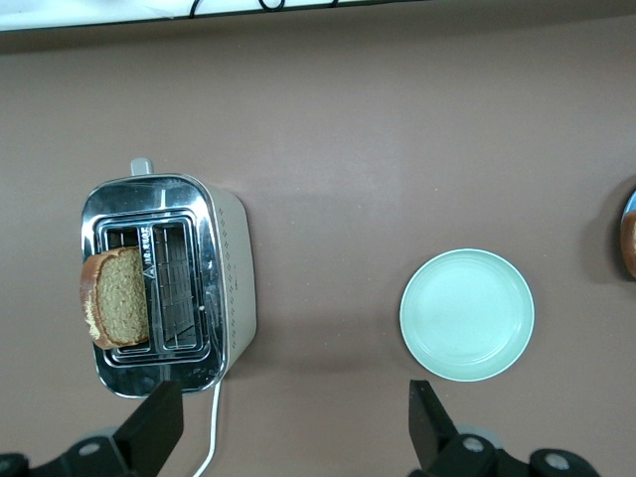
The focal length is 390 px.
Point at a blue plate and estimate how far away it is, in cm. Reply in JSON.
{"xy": [467, 310], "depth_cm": 58.5}
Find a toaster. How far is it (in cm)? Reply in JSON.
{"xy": [186, 226], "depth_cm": 41.8}
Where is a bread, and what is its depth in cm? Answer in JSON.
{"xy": [111, 288], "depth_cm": 39.7}
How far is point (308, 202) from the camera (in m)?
0.597
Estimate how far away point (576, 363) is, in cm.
58.7
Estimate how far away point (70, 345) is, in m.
0.613
